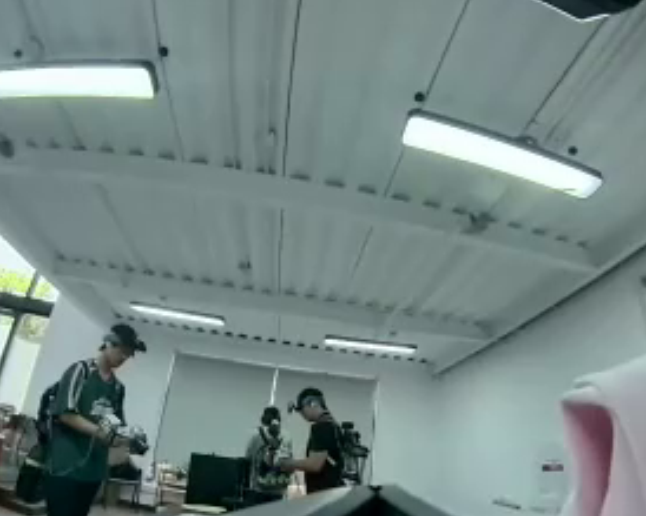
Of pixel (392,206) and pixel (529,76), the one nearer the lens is pixel (529,76).
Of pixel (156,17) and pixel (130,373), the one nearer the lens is pixel (156,17).
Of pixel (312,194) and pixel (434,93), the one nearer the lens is pixel (434,93).
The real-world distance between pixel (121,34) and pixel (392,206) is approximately 6.6 ft.
